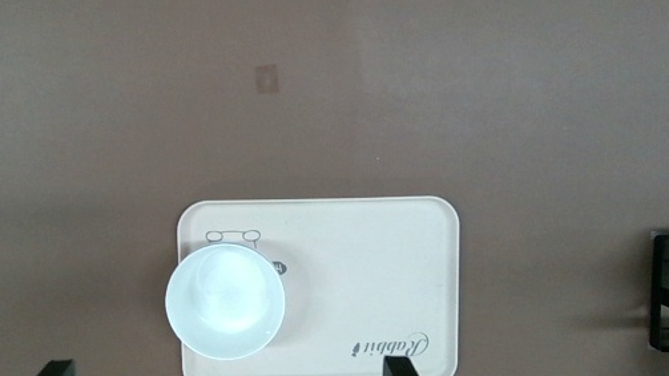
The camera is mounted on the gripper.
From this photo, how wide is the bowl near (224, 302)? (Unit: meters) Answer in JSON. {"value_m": 0.120}
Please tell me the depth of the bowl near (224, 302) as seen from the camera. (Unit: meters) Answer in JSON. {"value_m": 0.556}
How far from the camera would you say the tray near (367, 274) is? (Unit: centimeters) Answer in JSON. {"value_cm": 57.0}
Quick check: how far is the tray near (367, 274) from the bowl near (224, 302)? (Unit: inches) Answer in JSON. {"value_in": 6.3}
